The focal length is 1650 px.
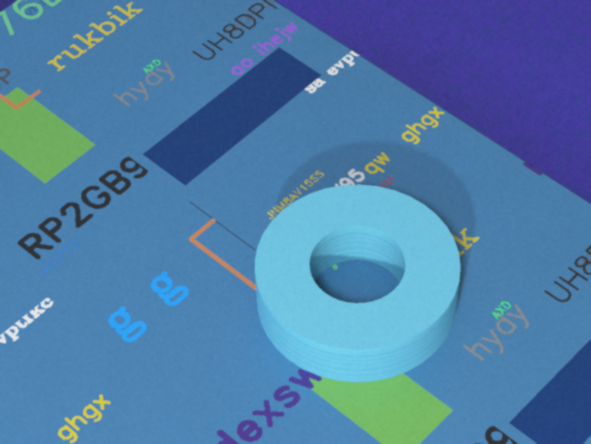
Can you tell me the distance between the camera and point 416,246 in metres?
0.552

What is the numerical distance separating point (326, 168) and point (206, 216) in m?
0.048

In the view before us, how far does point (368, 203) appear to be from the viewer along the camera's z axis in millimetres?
564

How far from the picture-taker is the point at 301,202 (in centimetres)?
56.5

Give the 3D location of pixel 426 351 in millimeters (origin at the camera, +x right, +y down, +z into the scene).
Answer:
(43, 43, 543)

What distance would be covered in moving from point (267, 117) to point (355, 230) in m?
0.076

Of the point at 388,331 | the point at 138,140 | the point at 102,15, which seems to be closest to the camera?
the point at 388,331

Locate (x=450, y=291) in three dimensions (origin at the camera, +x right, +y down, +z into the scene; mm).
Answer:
(51, 23, 540)

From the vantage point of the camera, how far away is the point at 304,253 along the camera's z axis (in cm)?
55.1

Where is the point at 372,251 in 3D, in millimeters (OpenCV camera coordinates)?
(27, 10, 567)

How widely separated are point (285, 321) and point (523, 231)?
3.89 inches

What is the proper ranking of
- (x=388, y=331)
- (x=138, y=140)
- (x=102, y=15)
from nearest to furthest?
(x=388, y=331), (x=138, y=140), (x=102, y=15)

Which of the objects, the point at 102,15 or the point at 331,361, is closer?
the point at 331,361

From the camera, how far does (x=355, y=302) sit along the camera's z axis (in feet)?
1.842

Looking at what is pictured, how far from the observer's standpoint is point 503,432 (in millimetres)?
529

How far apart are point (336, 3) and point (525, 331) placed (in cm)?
133.9

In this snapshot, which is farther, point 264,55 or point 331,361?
point 264,55

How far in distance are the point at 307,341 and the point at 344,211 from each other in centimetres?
5.4

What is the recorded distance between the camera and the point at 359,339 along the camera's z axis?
52.9 centimetres

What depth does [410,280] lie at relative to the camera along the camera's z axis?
543 millimetres

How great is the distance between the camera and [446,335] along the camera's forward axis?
0.551 metres

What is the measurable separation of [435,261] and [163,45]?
15.6 centimetres

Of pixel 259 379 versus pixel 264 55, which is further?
pixel 264 55
